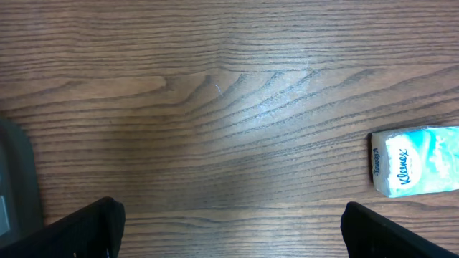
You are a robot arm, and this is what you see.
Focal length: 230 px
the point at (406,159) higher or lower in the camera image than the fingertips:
Higher
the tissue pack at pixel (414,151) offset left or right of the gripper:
Right: 15 centimeters
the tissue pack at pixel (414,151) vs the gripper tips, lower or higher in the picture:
Higher
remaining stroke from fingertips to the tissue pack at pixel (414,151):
9 centimeters
